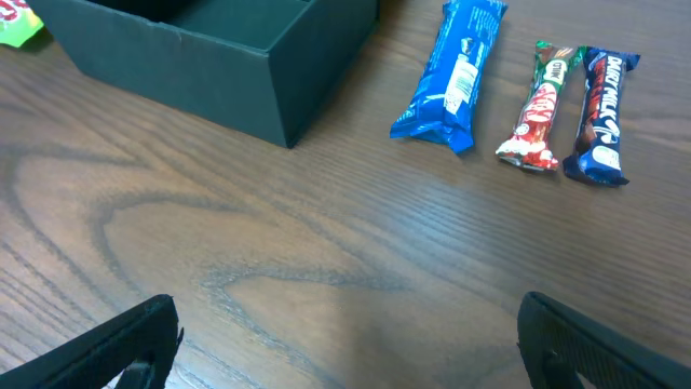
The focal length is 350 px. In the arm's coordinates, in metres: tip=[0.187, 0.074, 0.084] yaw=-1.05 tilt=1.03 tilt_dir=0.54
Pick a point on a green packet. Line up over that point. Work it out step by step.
Green packet: pixel (19, 23)
Where the gripper would land: (347, 371)
Gap right in the picture: about -0.296 m
Gap up in the picture: about 0.275 m
Picture right, in the arm's axes = (cos(yaw), sin(yaw)) = (cos(-1.05), sin(-1.05)) = (0.498, -0.867)
Picture up, in the arm's axes = (-sin(yaw), cos(yaw)) = (0.867, 0.498)
Move = gap right * picture right + gap up * picture up = -0.296 * (0.498, -0.867) + 0.275 * (0.867, 0.498) = (0.091, 0.394) m
Target = tip + move = (0.187, 0.074) + (0.091, 0.394) = (0.278, 0.468) m
Length of the move = sqrt(0.091^2 + 0.394^2) = 0.404 m
Lined up before the move (within 0.02 m)? 0.404 >= 0.02, so no
